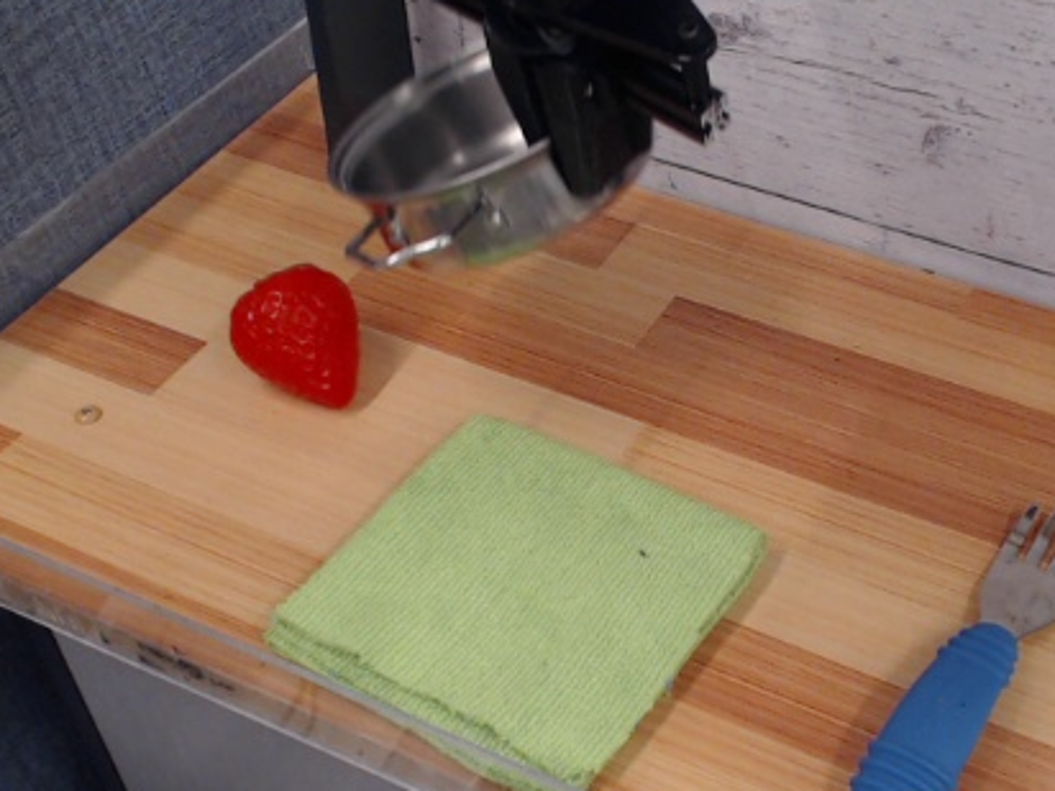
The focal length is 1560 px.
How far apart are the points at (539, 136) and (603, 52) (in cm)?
4.6
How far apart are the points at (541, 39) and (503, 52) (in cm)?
1.1
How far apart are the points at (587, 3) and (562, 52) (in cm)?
2.1
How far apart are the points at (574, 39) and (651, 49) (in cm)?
4.0
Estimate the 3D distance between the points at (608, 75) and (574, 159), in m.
0.03
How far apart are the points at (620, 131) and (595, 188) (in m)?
0.02
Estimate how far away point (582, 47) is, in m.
0.39
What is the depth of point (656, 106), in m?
0.39
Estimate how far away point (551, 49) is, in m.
0.40
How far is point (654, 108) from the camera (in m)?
0.39
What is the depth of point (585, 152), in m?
0.41
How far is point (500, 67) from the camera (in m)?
0.41
